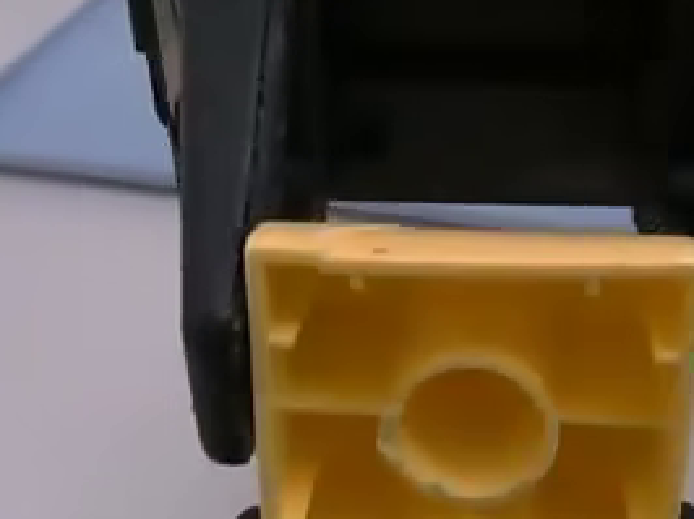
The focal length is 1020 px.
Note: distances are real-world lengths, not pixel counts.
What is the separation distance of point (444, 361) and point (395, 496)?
1.4 centimetres

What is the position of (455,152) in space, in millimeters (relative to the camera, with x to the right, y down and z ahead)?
(16, -16, 148)

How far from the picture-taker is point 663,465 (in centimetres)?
7.7

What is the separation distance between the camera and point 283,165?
8.6cm

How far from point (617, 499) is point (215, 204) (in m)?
0.040

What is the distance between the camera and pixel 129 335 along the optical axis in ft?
1.415

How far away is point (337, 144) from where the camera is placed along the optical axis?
14.9 centimetres

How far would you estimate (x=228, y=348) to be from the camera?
0.080 m

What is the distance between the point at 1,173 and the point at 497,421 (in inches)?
19.44

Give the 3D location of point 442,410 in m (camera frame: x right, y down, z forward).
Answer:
(0.008, 0.012, 0.080)

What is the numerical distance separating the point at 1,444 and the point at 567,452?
0.336 m

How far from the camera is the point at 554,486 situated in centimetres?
8.2

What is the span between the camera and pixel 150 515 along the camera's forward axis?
0.357 metres

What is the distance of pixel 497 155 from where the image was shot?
0.482ft

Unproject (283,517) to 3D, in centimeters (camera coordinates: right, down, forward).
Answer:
(-0.5, 2.0, 8.1)

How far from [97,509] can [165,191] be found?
20.3 centimetres

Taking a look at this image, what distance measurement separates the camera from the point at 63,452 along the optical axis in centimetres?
37.9

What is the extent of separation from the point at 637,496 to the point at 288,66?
0.046 meters
